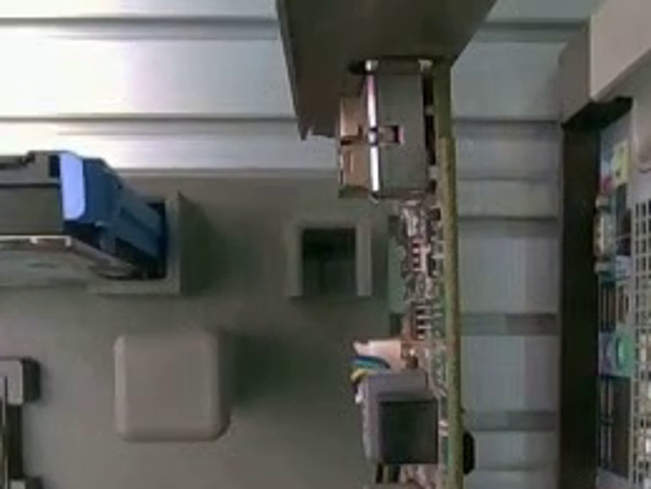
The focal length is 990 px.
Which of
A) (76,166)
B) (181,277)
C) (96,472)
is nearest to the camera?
(76,166)

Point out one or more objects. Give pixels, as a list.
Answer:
- gpu (444,382)

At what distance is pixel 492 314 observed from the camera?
0.404 meters

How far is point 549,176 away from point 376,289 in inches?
3.35

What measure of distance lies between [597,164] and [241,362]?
0.160 metres

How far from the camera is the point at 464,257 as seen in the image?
40.6cm

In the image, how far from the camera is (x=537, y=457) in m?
0.399

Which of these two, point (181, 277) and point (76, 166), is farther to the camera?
point (181, 277)

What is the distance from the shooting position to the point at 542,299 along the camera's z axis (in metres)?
0.404

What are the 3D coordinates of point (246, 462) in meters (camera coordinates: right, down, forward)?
(-0.032, 0.088, 0.392)

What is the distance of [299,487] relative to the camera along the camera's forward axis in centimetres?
39.2

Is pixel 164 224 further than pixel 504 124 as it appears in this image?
No

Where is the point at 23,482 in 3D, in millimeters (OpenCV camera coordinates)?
(-118, 93, 377)

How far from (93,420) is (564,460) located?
0.188 metres

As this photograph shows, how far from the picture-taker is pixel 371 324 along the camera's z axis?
0.398 meters

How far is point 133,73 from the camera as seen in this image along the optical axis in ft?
1.350

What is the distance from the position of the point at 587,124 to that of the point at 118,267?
0.187 metres

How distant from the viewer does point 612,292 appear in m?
0.371
